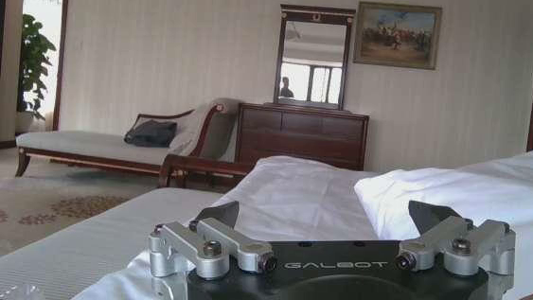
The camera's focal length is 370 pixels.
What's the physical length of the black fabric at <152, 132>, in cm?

About 43.7 cm.

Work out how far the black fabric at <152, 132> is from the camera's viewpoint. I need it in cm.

About 335.3 cm.

